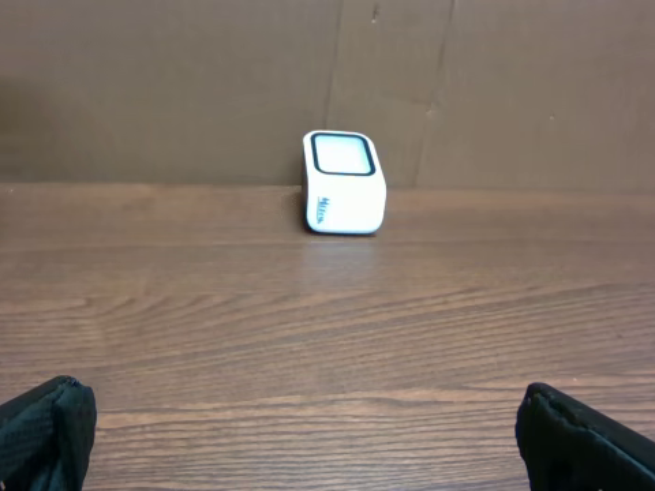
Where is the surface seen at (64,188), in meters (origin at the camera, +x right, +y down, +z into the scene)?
(-0.334, -0.072, 0.543)

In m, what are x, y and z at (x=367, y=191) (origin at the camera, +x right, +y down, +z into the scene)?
(0.044, -0.060, 0.498)

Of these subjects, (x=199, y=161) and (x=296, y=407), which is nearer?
(x=296, y=407)

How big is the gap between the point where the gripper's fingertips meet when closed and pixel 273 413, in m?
0.21

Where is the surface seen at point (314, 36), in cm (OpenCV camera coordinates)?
(-1.6, -25.8, 54.5)

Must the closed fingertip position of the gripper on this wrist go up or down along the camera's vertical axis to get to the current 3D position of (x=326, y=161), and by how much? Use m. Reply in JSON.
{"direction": "up", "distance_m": 0.131}

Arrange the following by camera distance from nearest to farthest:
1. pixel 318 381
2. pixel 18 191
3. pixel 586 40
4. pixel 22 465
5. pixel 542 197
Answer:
pixel 22 465
pixel 318 381
pixel 18 191
pixel 586 40
pixel 542 197

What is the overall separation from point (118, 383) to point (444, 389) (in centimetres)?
23.3

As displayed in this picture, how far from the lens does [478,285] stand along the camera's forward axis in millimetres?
460

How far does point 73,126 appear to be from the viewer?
1.757 feet

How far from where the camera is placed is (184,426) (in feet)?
0.90

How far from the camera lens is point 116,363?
0.31 meters

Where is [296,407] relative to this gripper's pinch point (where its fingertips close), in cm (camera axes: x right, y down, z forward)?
(-1.5, 7.6, 20.5)

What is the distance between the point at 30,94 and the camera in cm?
50.8

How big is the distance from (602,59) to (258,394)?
26.24 inches

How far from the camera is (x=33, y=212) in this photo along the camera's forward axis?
1.595ft

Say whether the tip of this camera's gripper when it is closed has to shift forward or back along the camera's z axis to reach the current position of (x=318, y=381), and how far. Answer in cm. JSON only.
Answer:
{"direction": "forward", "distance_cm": 22.7}

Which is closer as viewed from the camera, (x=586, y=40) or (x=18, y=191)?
(x=18, y=191)

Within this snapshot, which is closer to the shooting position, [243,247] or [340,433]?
[340,433]

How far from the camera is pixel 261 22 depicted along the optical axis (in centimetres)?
52.5

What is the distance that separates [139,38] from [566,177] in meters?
0.66

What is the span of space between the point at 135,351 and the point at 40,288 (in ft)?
0.41

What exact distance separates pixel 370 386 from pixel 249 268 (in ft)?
0.58

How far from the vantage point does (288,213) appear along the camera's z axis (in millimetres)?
551

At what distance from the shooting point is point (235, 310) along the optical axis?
37.9cm

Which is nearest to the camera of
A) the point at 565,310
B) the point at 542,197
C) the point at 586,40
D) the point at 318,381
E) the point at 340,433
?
the point at 340,433

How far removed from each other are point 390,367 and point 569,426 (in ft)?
0.89
